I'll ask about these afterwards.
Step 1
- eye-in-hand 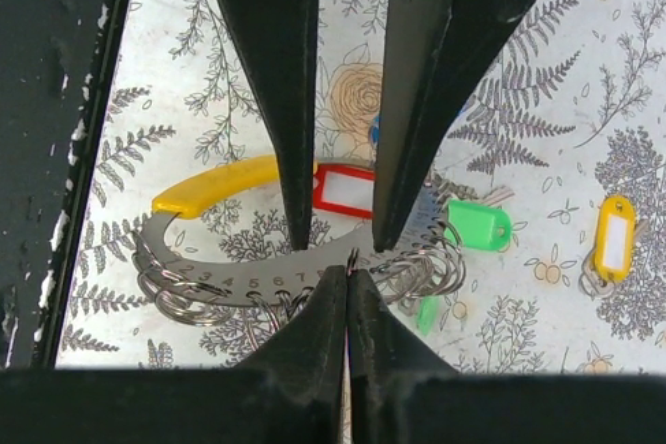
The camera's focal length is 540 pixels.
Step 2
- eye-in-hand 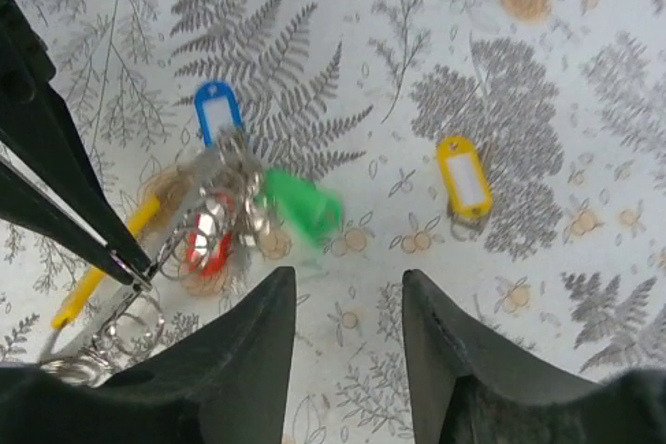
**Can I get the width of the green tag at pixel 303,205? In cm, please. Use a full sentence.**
Edge to edge, the green tag at pixel 303,205 spans 2.5cm.

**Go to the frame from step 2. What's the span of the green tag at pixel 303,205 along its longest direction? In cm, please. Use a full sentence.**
Lengthwise, the green tag at pixel 303,205 comes in at around 4.9cm.

